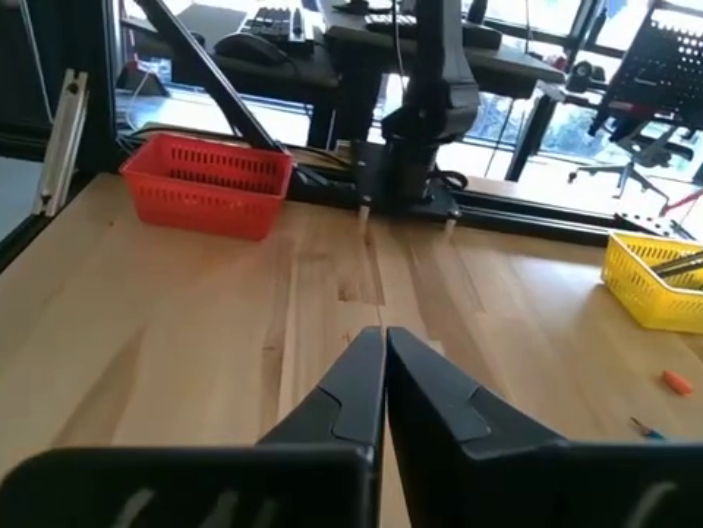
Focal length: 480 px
- Is the surface at (693, 279) or is the surface at (462, 316) the farther one from the camera?
- Farther: the surface at (693, 279)
- Between the surface at (696, 79) and the surface at (2, 298), what's closest to the camera?
- The nearer one is the surface at (2, 298).
- From the camera's viewpoint, is the surface at (264, 66) closer in than the surface at (658, 90)? True or false?
- true
- In this picture, how far from the camera is the surface at (221, 90)?
- I'd say 495 millimeters.
- Not the pixel distance, the real one: how far is the surface at (264, 66) from the surface at (2, 298)?
- Straight line: 628 millimeters.
